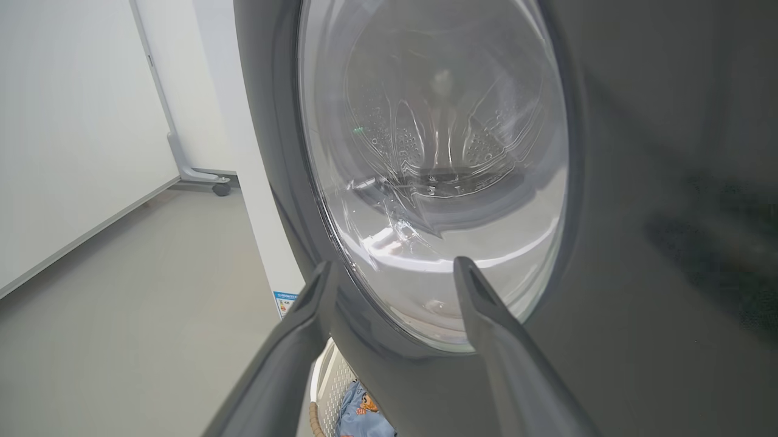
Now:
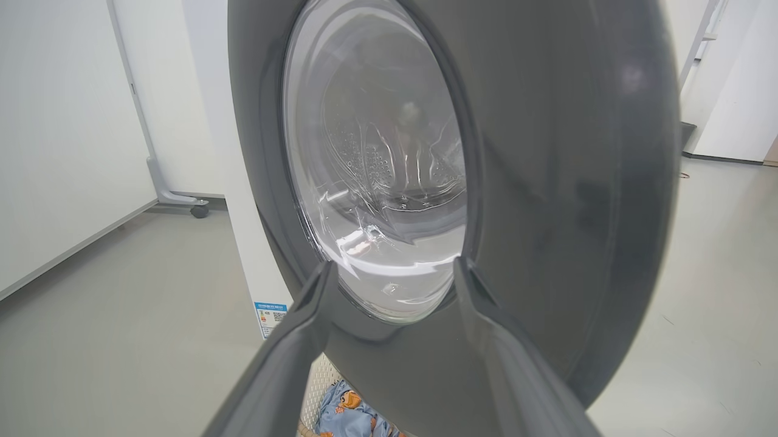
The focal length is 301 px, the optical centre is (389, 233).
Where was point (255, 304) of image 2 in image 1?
[274, 294]
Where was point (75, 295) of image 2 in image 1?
[99, 274]
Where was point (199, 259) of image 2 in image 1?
[220, 239]
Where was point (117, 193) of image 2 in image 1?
[138, 171]
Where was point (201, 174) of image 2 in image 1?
[221, 151]
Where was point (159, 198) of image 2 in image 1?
[181, 175]
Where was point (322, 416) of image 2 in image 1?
[342, 417]
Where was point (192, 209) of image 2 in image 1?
[214, 186]
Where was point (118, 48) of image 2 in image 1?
[133, 18]
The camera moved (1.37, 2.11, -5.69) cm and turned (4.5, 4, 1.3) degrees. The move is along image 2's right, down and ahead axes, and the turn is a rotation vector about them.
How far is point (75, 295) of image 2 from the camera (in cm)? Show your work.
Same point in image 1: (99, 274)
Lens distortion: too large to triangulate
Depth: about 77.2 cm
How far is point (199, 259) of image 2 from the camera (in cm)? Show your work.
Same point in image 1: (220, 239)
Lens distortion: small
Corrected for the turn = (220, 239) rotated by (-4.5, -4, -1.3) degrees = (191, 268)
Shift in y = 268 - 259 = 9 px, too small to triangulate
Depth: about 95.6 cm
